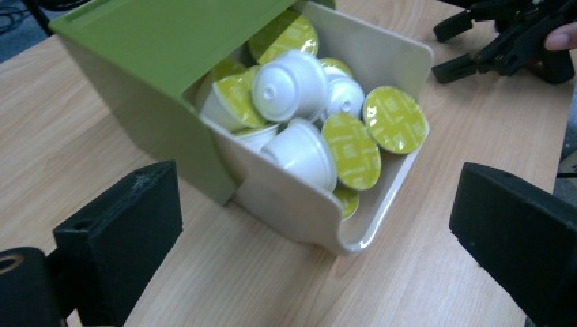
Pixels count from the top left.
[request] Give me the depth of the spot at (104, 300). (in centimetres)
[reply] Approximately 6.1 centimetres
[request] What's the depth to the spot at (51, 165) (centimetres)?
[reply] Approximately 28.4 centimetres
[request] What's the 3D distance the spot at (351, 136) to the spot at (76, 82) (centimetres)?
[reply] Approximately 34.0 centimetres
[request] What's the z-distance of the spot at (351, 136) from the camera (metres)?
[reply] Approximately 0.194 metres
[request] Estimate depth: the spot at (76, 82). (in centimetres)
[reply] Approximately 34.8 centimetres
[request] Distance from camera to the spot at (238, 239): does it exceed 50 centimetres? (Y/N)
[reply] N
